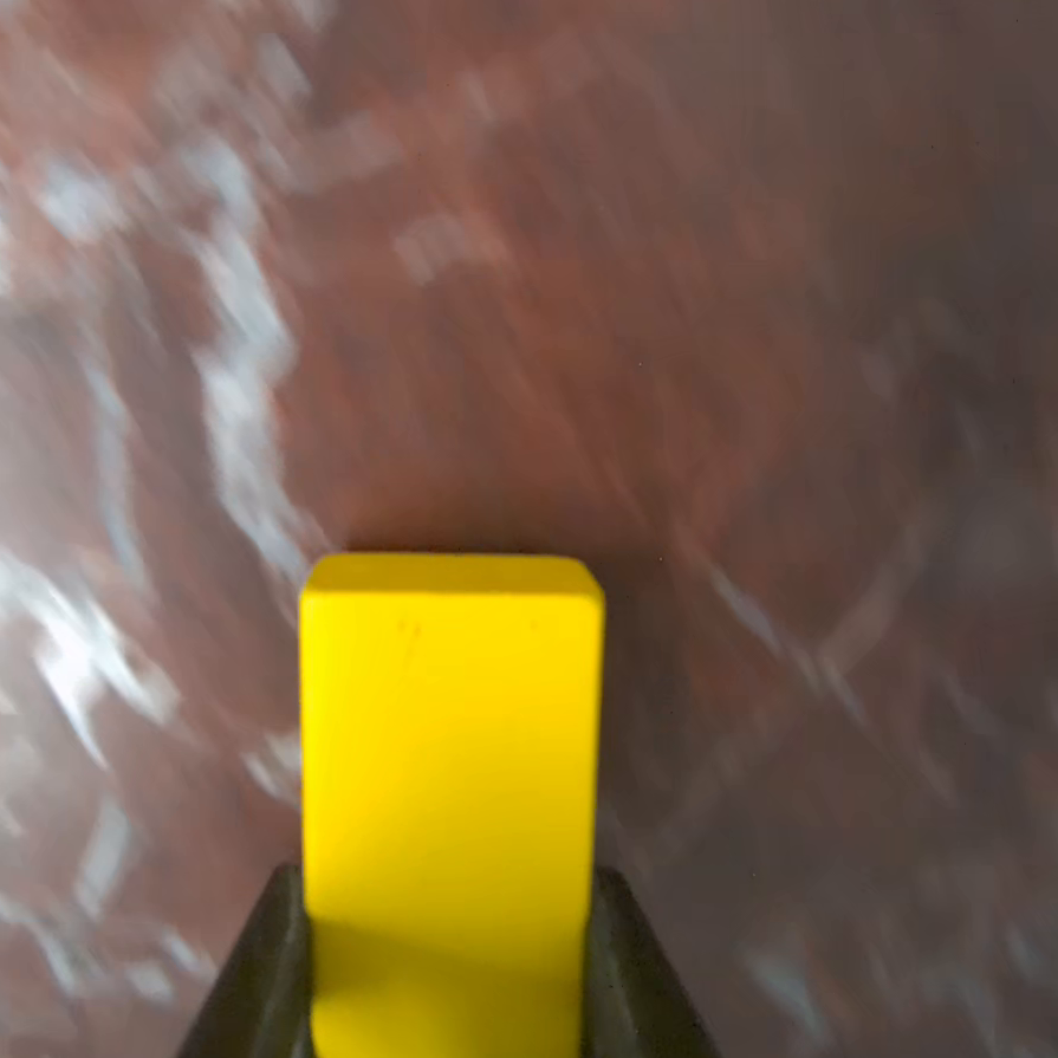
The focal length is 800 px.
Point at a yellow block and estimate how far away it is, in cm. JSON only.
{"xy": [445, 649], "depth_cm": 7.7}
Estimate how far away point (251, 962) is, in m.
0.07
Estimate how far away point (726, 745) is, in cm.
10.2
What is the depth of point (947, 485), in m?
0.10
